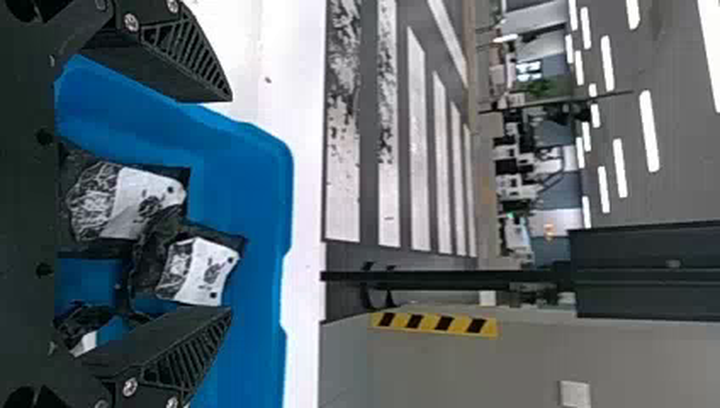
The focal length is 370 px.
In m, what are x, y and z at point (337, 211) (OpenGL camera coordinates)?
(-0.163, -0.054, -2.167)

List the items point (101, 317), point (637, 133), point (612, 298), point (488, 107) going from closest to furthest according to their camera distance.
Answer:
point (101, 317) < point (612, 298) < point (637, 133) < point (488, 107)

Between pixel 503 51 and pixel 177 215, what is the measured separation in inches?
300.11

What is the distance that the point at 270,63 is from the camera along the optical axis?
0.520 meters

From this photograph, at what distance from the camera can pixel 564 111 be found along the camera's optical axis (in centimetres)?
699.1

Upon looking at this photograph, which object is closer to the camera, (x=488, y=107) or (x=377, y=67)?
(x=377, y=67)

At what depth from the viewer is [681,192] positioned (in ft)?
13.665

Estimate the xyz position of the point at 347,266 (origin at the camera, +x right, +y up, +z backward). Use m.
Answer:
(-0.107, -0.385, -2.235)

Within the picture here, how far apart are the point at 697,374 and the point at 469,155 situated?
5165 millimetres

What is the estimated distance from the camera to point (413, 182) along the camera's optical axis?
11.546 feet

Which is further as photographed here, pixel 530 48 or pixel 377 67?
pixel 530 48

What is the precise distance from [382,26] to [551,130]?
223.52 inches

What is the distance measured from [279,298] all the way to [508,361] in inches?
79.14

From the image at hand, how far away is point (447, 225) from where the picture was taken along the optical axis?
4645 millimetres

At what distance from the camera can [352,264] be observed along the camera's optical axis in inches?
90.44

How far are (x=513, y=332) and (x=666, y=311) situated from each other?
2.928 ft

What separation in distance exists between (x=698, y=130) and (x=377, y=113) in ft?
11.524

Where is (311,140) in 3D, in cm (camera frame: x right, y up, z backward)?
(-8.7, 10.2, -60.3)

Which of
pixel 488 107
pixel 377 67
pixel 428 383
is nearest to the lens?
pixel 428 383

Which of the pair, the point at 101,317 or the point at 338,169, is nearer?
the point at 101,317

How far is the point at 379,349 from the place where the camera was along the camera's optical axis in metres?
2.403

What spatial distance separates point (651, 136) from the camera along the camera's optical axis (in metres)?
4.857

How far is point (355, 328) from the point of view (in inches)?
89.16
